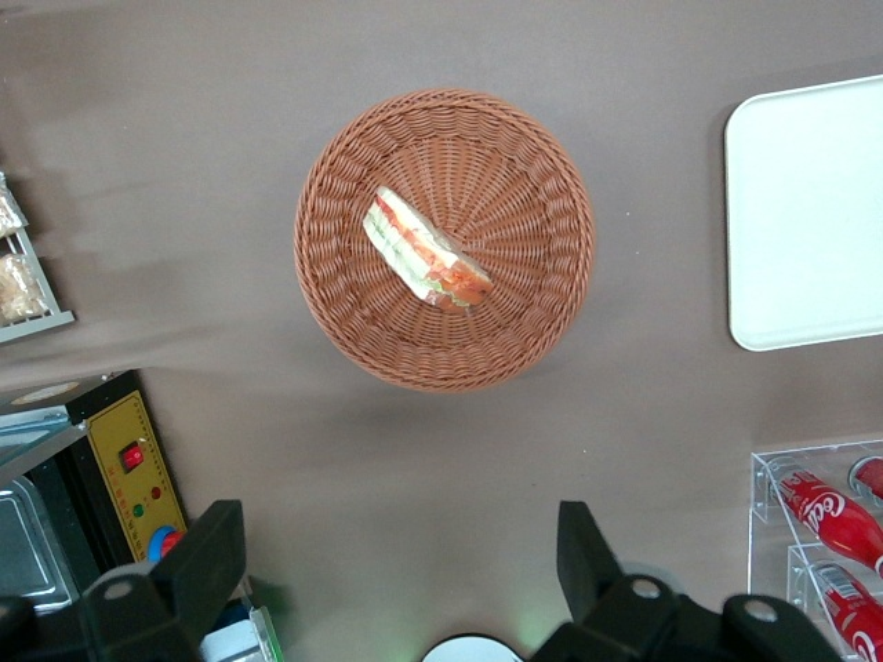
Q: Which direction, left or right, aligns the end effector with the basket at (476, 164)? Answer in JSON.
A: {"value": "right"}
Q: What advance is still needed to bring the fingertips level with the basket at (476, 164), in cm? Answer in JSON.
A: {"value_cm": 40.9}
